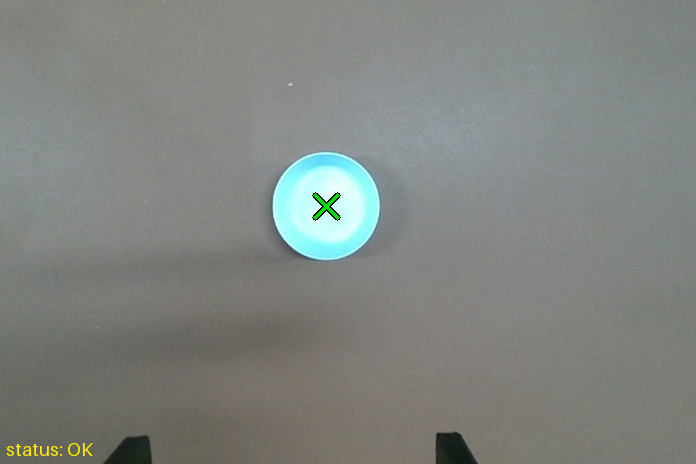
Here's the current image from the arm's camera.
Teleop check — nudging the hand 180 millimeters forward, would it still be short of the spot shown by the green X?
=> yes
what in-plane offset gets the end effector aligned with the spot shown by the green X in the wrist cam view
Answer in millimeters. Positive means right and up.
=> 15, 83
